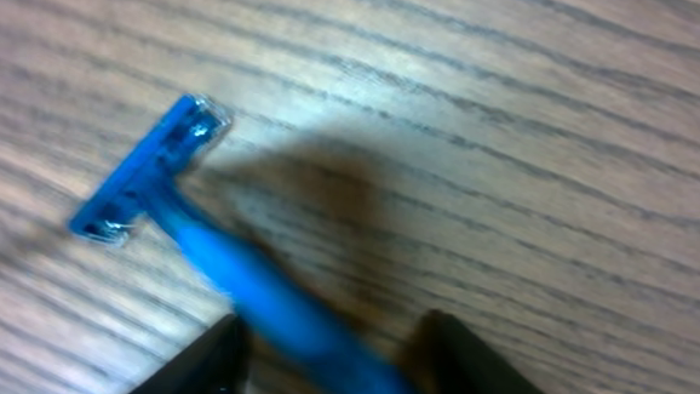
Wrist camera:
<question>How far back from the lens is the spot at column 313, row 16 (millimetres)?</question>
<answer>about 96 millimetres</answer>
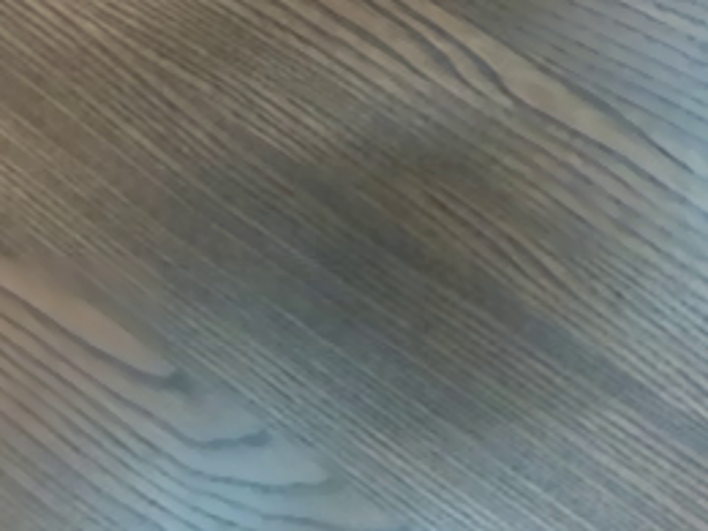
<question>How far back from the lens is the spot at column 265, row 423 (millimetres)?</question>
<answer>about 331 millimetres</answer>
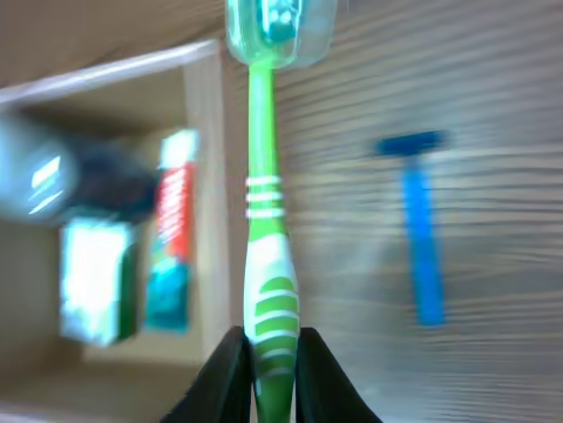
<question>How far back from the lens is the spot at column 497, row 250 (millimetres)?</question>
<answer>about 225 millimetres</answer>
